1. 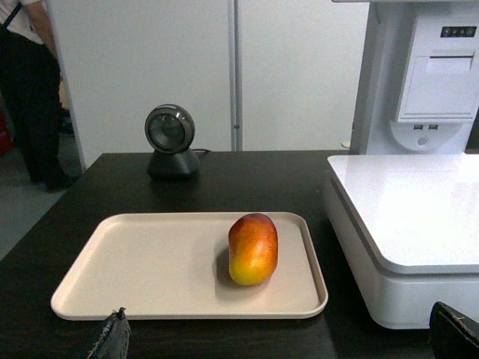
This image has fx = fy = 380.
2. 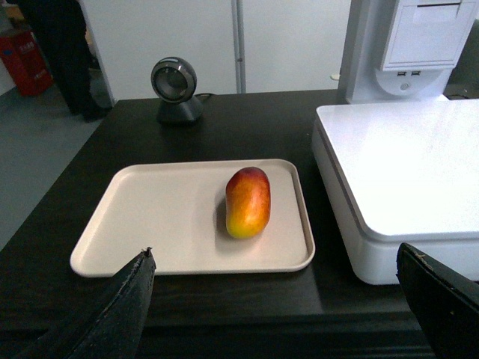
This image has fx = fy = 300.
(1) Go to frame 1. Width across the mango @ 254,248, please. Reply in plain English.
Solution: The mango @ 254,248 is approximately 2.2 inches in width.
